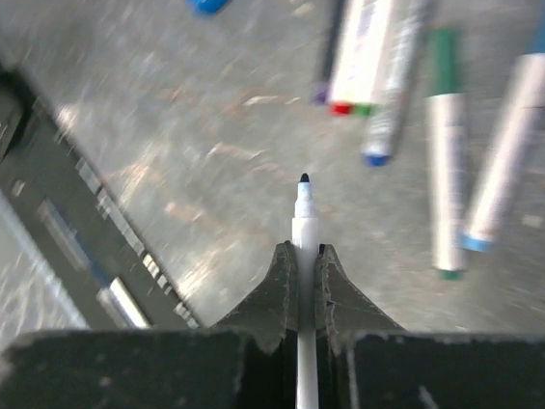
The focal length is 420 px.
Q1. Depth of the surface at (395,297) from the viewer?
A1. 23.2 cm

Q2. I'm wondering how far the surface at (75,351) is from the surface at (158,315).
A2. 32.6 cm

Q3. Which is closer: the surface at (158,22), the surface at (264,29)?
A3. the surface at (264,29)

